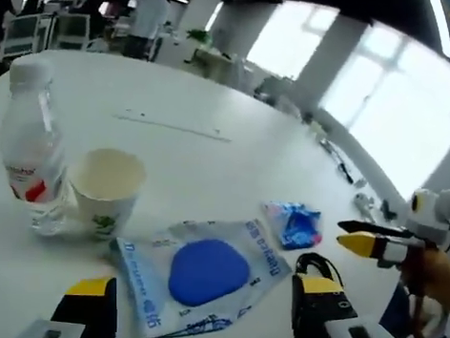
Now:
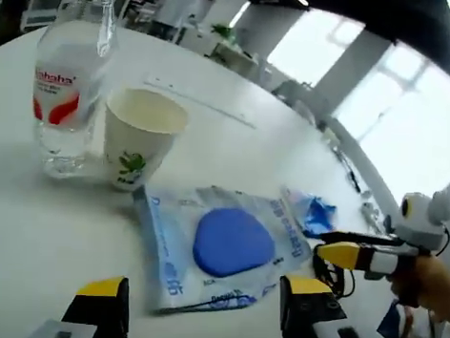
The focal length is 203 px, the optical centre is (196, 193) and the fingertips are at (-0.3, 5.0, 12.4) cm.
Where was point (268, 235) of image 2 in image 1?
[243, 258]
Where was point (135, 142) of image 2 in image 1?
[100, 209]
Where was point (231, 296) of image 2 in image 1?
[206, 321]
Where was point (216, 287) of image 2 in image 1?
[192, 316]
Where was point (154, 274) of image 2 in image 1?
[134, 312]
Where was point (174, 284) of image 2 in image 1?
[153, 317]
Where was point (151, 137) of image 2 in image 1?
[111, 203]
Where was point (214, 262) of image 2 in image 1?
[189, 293]
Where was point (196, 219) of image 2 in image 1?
[171, 256]
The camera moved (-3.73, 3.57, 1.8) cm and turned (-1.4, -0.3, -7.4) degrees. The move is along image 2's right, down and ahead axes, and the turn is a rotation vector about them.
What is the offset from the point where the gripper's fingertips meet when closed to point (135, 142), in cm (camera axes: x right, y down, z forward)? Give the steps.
Same point in image 1: (100, 209)
Lens distortion: small
With the camera's turn undone = (100, 209) rotated by (1.4, 0.3, 7.4) degrees = (100, 192)
Disparity in y = 192 - 142 = 50 px
Pixels from centre = 192 - 193 = -1 px
Depth = (focal length × move down - pixels from centre × move ahead) / disparity = (203 × 3.57 - (-1) × 1.8) / 50 = (724.71 - (-1.8)) / 50 = 726.51 / 50 = 14.5 cm
Right of the camera ≈ -4.6 cm
Down from the camera ≈ -3.8 cm
From the fingertips = (right, down, depth) - fingertips = (-4.6, -3.8, 14.5) - (-0.3, 5.0, 12.4) = (-4.3, -8.8, 2.1) cm
Between the fingers? no
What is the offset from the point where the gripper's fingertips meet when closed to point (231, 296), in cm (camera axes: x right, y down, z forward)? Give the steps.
Same point in image 1: (206, 321)
Lens distortion: too large to triangulate
Estimated depth ≈ 16.9 cm
Right of the camera ≈ 3.2 cm
Down from the camera ≈ 9.5 cm
From the fingertips = (right, down, depth) - fingertips = (3.2, 9.5, 16.9) - (-0.3, 5.0, 12.4) = (3.5, 4.5, 4.5) cm
Between the fingers? no
